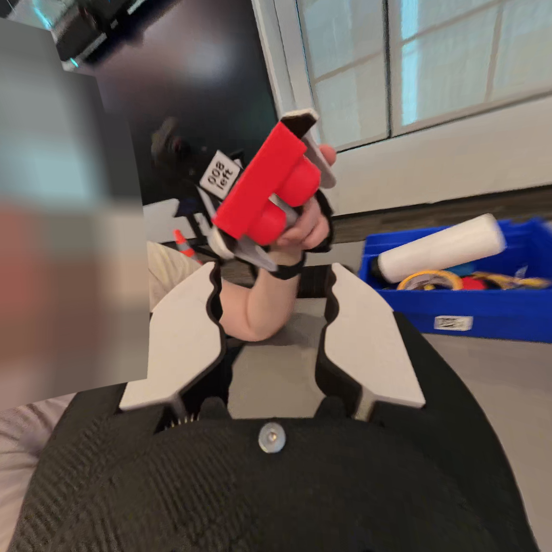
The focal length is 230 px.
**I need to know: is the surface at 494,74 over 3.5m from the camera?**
no

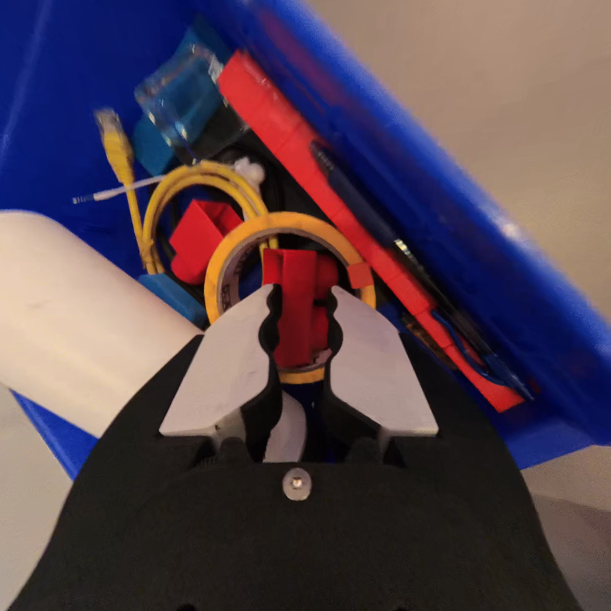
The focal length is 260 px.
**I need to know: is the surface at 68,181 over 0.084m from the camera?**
yes

